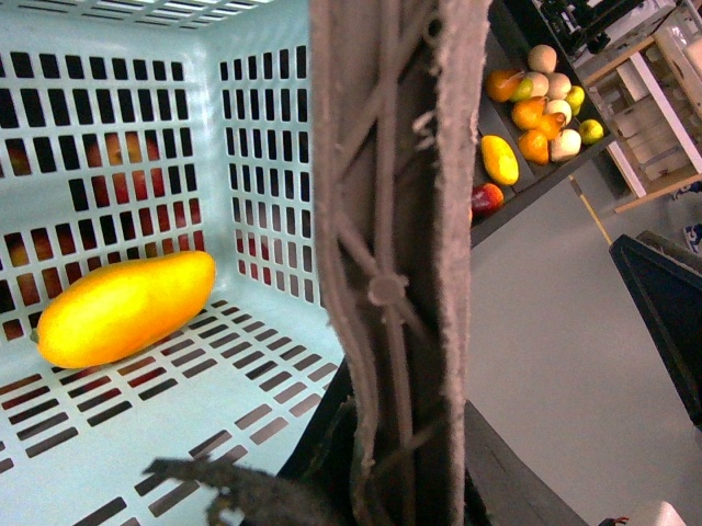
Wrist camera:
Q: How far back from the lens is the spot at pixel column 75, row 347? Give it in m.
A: 0.254 m.
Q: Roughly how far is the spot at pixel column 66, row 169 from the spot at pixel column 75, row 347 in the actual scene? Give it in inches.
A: 4.4 in.
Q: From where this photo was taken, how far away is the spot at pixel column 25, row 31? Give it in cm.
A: 24.4 cm.
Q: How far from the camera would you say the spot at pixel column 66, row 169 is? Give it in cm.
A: 27.0 cm.
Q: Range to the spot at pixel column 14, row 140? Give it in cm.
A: 25.1 cm.
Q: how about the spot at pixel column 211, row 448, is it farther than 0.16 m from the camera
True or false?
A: True.
